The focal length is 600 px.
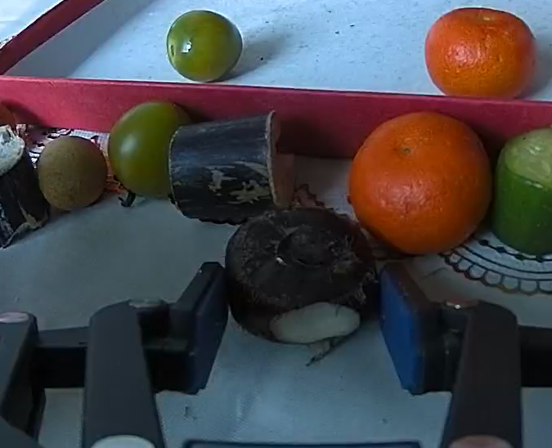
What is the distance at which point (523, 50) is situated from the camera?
207mm

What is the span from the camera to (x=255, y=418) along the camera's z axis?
0.152 metres

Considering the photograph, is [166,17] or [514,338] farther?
[166,17]

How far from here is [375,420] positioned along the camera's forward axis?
14.5 centimetres

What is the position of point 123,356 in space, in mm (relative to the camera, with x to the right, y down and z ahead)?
(-21, 19, 81)

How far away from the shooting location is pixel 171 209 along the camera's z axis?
0.220m

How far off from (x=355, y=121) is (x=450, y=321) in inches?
4.63

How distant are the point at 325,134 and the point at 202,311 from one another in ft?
0.381

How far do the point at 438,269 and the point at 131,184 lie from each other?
11.1 cm

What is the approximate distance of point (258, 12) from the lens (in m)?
0.330

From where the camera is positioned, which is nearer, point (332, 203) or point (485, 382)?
point (485, 382)

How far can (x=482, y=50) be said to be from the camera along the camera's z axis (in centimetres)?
21.0

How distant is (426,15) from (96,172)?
18.2 centimetres

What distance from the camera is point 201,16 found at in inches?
10.38

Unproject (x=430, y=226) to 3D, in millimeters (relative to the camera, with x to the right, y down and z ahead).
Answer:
(43, 1, 168)

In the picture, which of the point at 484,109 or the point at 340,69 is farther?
the point at 340,69

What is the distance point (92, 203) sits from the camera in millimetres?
229
